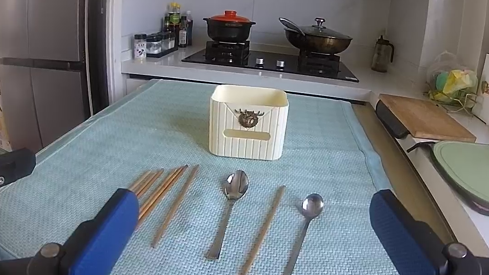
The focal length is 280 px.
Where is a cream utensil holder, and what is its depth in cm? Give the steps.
Position in the image: (248, 119)
Opposite edges: (209, 119), (286, 125)
Size in pixels = √((286 − 209)² + (125 − 119)²) = 77 px
True size ≈ 15.7 cm
Distance from the camera = focal length × true size / size in pixels = 280 × 15.7 / 77 = 57.1 cm
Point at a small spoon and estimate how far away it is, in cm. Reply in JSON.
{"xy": [312, 206], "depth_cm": 43.6}
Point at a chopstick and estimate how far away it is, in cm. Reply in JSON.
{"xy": [182, 193], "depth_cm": 46.2}
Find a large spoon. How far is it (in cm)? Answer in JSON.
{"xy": [238, 183], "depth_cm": 48.3}
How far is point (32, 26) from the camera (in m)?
1.046
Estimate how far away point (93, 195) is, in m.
0.419
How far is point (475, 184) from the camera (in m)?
0.392
